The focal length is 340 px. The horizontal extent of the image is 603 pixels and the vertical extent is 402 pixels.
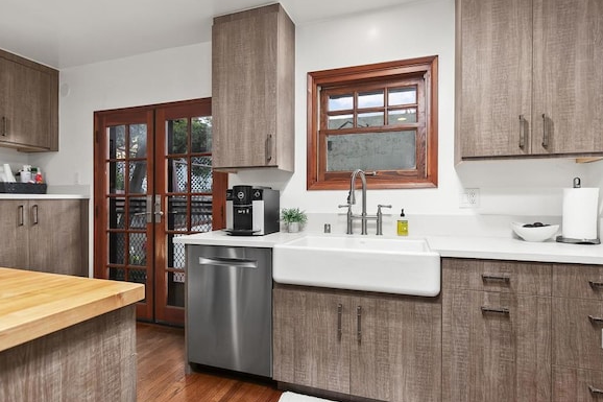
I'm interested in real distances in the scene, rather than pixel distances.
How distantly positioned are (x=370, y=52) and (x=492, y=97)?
3.01 ft

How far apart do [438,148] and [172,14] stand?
2.15m

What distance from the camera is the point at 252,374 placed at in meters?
2.06

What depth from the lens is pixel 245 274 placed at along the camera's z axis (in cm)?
201

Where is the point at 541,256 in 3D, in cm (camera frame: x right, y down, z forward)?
(110, 25, 154)

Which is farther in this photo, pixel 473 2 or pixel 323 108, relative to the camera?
pixel 323 108

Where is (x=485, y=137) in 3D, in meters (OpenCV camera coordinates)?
(1.05, -0.36, 1.93)

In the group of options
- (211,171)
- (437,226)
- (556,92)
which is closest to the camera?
(556,92)

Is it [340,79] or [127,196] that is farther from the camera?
[127,196]

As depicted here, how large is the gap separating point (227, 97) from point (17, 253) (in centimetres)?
231

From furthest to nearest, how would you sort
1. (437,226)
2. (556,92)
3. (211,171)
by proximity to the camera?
1. (211,171)
2. (437,226)
3. (556,92)

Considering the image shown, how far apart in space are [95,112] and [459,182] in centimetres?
342

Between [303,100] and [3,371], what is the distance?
233 cm

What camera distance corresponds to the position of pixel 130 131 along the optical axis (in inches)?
129

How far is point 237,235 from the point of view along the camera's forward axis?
226 centimetres

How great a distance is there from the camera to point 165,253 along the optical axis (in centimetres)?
313

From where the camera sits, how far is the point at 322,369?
1.87 metres

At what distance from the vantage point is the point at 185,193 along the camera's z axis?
10.0ft

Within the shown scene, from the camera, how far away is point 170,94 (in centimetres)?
308

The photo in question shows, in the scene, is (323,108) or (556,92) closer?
(556,92)

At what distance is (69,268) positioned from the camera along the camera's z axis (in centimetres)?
331

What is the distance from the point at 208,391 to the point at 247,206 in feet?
3.79

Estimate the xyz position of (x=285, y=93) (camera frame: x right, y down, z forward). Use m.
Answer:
(-0.12, -0.77, 2.43)
